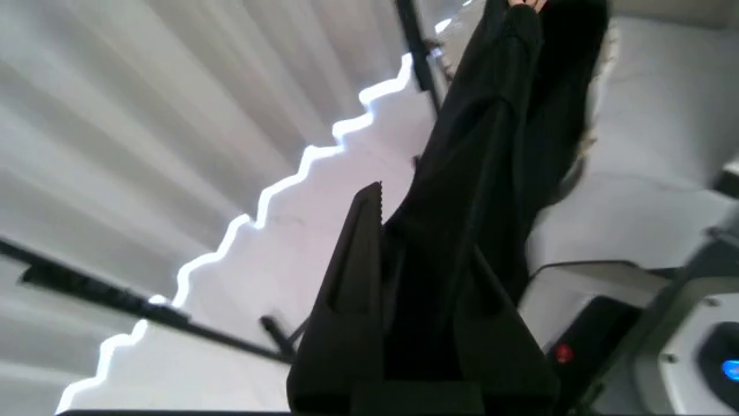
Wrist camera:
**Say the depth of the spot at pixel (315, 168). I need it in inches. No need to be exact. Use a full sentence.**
Looking through the camera, the spot at pixel (315, 168) is about 56 inches away.

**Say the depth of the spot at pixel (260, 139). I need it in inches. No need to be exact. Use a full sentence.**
Looking through the camera, the spot at pixel (260, 139) is about 51 inches away.

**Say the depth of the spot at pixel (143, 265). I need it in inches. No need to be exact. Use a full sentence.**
Looking through the camera, the spot at pixel (143, 265) is about 50 inches away.

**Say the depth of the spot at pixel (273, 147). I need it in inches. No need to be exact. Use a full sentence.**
Looking through the camera, the spot at pixel (273, 147) is about 53 inches away.

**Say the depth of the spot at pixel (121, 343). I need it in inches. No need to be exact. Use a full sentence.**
Looking through the camera, the spot at pixel (121, 343) is about 50 inches away.

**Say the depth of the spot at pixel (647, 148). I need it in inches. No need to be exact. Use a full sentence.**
Looking through the camera, the spot at pixel (647, 148) is about 41 inches away.

